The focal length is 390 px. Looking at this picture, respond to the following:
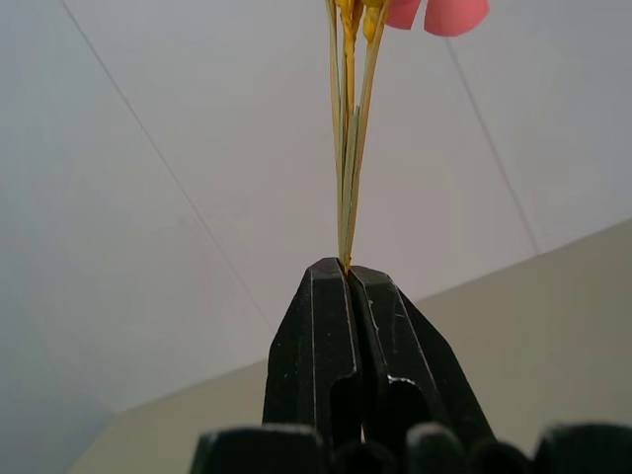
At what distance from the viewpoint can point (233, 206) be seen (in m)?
0.58

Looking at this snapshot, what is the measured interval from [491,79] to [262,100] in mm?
286

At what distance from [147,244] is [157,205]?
72 millimetres

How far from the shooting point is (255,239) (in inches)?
23.44

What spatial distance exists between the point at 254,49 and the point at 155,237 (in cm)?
32.7

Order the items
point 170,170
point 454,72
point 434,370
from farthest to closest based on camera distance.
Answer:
point 170,170
point 454,72
point 434,370

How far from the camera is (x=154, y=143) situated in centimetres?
56.9

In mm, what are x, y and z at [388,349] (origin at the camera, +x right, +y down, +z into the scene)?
(13, 18, 64)

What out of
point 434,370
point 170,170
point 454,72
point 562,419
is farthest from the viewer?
point 170,170

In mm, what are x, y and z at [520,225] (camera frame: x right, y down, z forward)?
(277, -14, 510)

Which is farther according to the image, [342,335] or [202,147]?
[202,147]

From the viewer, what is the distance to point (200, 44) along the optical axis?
1.662ft

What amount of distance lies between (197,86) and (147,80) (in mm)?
77

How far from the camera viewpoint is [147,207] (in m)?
0.61

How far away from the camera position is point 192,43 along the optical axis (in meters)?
0.51

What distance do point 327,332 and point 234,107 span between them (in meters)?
0.51

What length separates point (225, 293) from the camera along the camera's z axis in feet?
2.09

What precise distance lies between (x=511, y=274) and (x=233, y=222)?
40.2 cm

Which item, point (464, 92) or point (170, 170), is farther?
point (170, 170)

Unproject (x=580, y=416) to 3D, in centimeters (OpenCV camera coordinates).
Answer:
(20.7, 13.8, 29.5)

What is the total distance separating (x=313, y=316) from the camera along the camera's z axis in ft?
0.23

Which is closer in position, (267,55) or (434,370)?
(434,370)

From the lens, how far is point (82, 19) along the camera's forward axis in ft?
1.71
